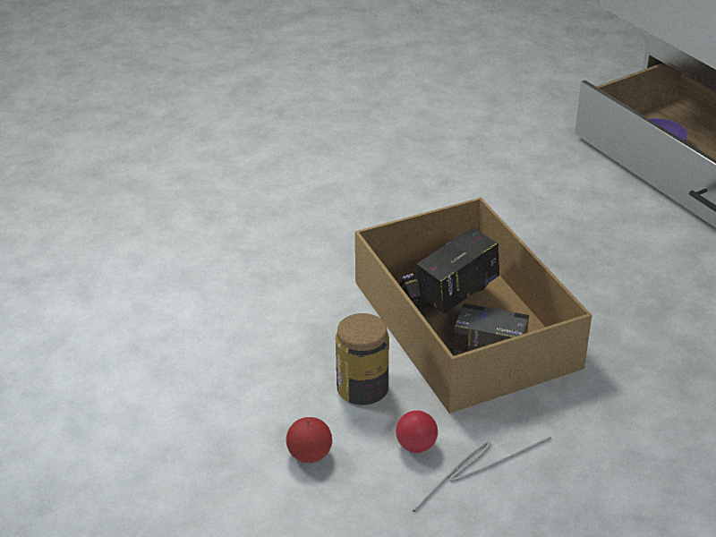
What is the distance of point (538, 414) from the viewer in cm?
193.6

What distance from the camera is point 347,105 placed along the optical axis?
107.97 inches

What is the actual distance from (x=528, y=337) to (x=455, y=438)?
0.202m

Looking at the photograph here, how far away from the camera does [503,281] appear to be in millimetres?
2210

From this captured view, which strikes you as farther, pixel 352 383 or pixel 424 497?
pixel 352 383

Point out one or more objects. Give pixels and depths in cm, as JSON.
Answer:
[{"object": "ball", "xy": [416, 431], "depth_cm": 183.0}]

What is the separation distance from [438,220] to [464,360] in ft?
1.319

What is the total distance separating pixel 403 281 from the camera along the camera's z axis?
207.2 cm

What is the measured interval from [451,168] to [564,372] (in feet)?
2.184

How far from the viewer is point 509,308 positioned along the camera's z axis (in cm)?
214.8

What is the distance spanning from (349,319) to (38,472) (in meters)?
0.544

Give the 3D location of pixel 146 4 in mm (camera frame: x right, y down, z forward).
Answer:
(-570, -712, 3184)

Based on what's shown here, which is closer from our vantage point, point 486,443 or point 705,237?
point 486,443

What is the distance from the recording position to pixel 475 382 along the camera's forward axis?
1.924 meters

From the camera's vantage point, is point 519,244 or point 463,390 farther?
point 519,244

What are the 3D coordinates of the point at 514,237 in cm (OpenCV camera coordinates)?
(28.1, -5.6, 212.8)

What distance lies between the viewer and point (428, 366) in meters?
1.974

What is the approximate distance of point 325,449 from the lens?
182.9 centimetres
